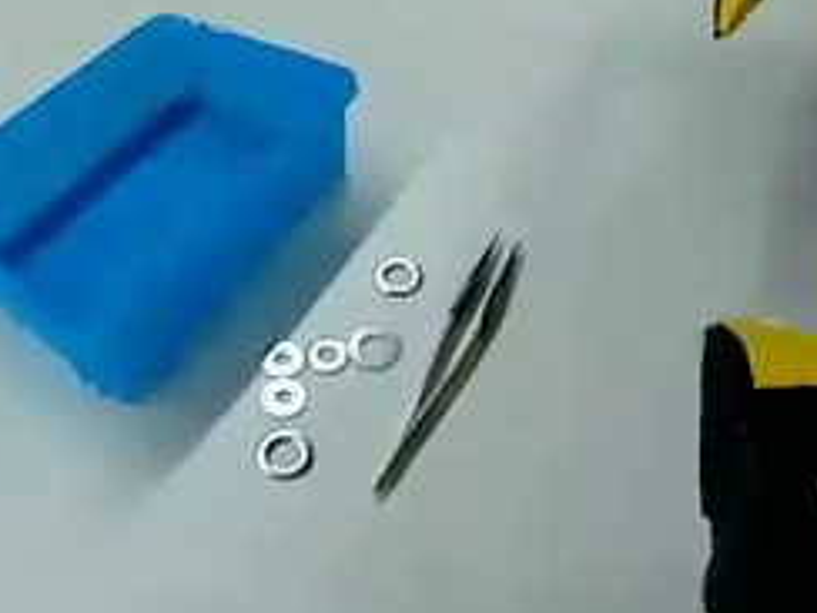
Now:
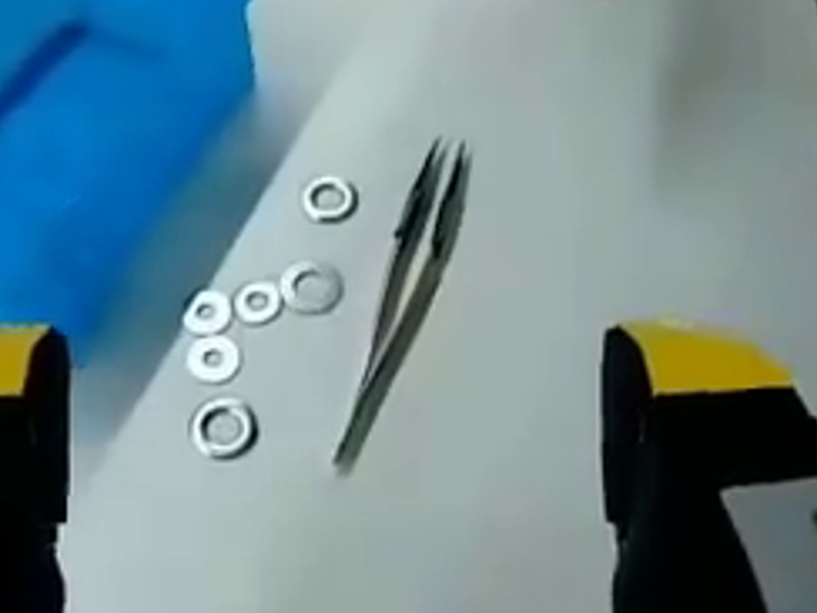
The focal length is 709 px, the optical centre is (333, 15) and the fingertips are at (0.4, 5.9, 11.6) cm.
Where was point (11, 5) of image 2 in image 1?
[136, 79]
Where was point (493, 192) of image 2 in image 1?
[544, 284]
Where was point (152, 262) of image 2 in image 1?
[239, 315]
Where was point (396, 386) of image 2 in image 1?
[437, 433]
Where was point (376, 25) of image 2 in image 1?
[458, 135]
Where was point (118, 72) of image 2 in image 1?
[224, 149]
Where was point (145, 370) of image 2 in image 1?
[222, 401]
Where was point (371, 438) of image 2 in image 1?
[409, 472]
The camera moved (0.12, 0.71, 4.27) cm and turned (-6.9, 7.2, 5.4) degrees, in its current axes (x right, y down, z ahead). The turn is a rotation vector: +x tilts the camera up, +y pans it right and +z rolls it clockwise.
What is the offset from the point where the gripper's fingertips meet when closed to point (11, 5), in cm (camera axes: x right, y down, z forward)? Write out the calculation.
In image 1: (136, 79)
Lens distortion: too large to triangulate
Depth by eye ≈ 29.1 cm
Right of the camera ≈ -14.2 cm
Down from the camera ≈ -0.5 cm
Offset = (right, down, depth) - fingertips = (-14.2, -0.5, 29.1) - (0.4, 5.9, 11.6) = (-14.6, -6.4, 17.5) cm
Between the fingers? no
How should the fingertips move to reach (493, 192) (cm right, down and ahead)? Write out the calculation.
In image 1: (544, 284)
Lens distortion: too large to triangulate
Depth by eye ≈ 24.1 cm
Right of the camera ≈ 5.7 cm
Down from the camera ≈ 6.3 cm
Offset = (right, down, depth) - fingertips = (5.7, 6.3, 24.1) - (0.4, 5.9, 11.6) = (5.3, 0.4, 12.5) cm
Between the fingers? no
